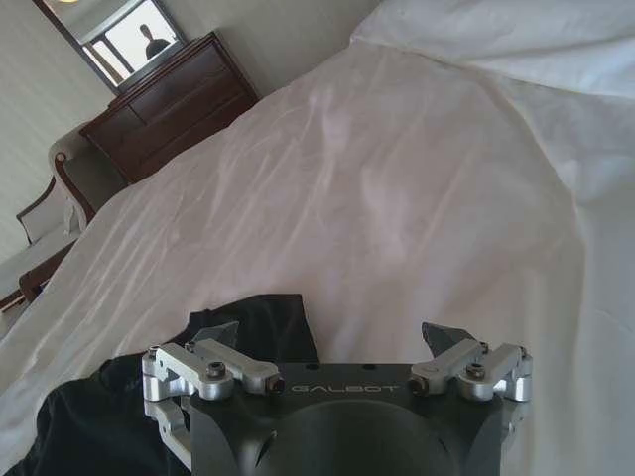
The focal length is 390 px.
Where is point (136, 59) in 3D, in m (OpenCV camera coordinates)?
(-1.296, -1.339, 2.830)

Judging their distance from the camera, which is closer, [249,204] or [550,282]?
[550,282]

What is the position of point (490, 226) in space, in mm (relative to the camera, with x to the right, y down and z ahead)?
(163, -14, 353)

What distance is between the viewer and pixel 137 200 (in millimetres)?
1180

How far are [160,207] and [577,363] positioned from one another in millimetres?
936

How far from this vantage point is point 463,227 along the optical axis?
1.220ft

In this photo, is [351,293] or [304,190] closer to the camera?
[351,293]

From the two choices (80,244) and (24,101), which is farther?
(24,101)

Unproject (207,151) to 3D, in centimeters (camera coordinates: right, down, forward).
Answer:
(-32.3, -28.0, 119.7)

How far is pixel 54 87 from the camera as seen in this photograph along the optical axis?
2.863 metres

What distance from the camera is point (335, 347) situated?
0.364 metres

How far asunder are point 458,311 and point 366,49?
96.9 cm

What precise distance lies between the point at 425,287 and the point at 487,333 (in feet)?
0.249

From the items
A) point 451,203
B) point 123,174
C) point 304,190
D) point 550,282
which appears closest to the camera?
point 550,282

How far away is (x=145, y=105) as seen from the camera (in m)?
2.597

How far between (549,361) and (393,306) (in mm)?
138

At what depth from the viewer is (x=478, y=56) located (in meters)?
0.633

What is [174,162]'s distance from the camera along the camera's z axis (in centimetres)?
129.8

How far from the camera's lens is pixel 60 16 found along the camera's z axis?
262.8cm

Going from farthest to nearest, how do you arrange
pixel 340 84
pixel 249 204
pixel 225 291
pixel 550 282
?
pixel 340 84
pixel 249 204
pixel 225 291
pixel 550 282

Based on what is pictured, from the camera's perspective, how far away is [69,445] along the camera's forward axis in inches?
17.23

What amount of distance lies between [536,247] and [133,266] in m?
0.722

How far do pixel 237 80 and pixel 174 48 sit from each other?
65.1 cm
